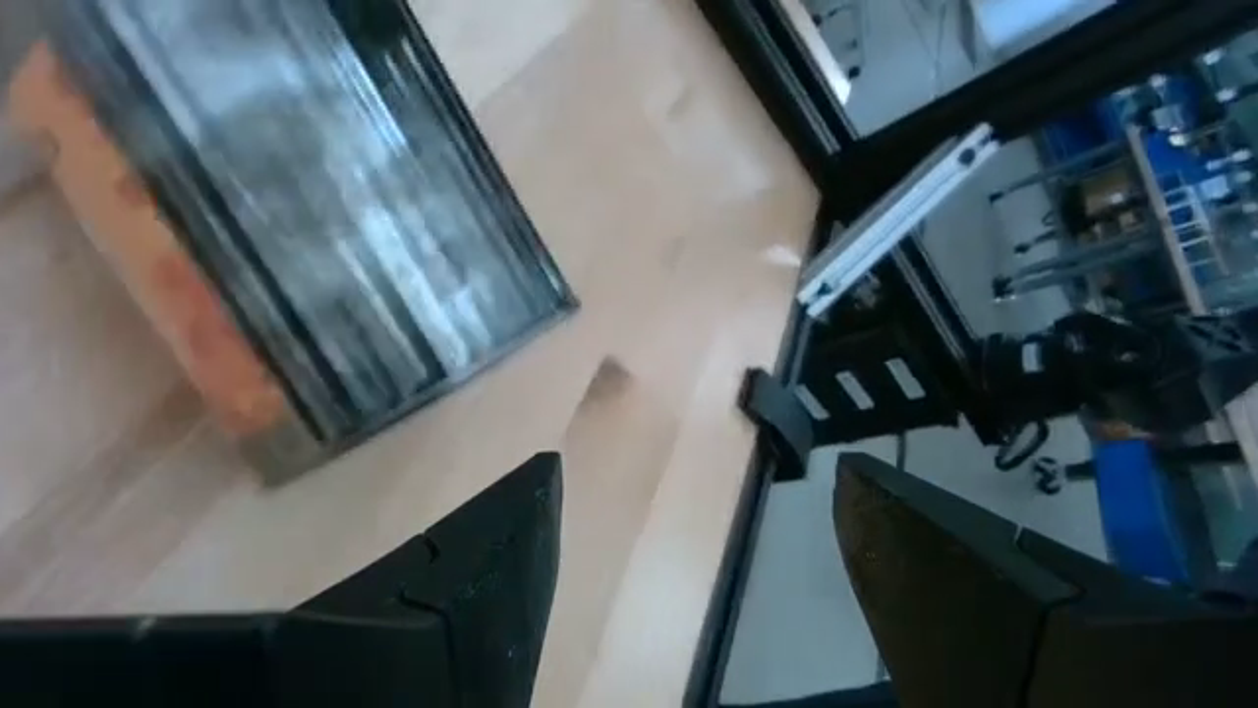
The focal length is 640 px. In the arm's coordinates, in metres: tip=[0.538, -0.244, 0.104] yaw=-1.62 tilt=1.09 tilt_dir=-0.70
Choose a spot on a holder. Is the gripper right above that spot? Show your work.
Holder: at (335, 236)
Where the gripper would land: (397, 535)
Gap right in the image ≈ -0.055 m
Gap up in the image ≈ 0.034 m
Image right, in the arm's axes = (cos(yaw), sin(yaw)) = (cos(-1.62), sin(-1.62)) = (-0.049, -0.999)
Image up, in the arm's axes = (-sin(yaw), cos(yaw)) = (0.999, -0.049)
Move = gap right * image right + gap up * image up = -0.055 * (-0.049, -0.999) + 0.034 * (0.999, -0.049) = (0.037, 0.053) m
Target = tip + move = (0.538, -0.244) + (0.037, 0.053) = (0.575, -0.191) m
Length of the move = sqrt(0.037^2 + 0.053^2) = 0.065 m
Lined up (within 0.02 m)? 0.065 >= 0.02, so no
